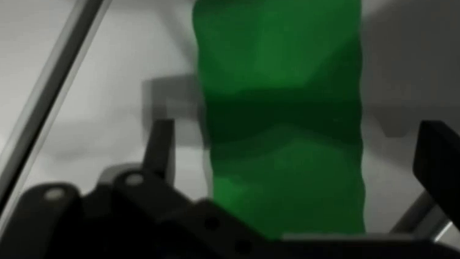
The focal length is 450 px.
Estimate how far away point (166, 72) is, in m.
0.176
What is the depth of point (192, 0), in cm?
16.9
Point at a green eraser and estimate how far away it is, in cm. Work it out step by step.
Position in the image: (284, 49)
Edge pixels: (203, 110), (361, 104)
Size in pixels = sqrt((361 - 203)^2 + (110 - 104)^2) = 158 px
True size ≈ 5.7 cm
Depth = focal length * true size / size in pixels = 450 * 5.7 / 158 = 16.2 cm
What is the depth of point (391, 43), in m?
0.170
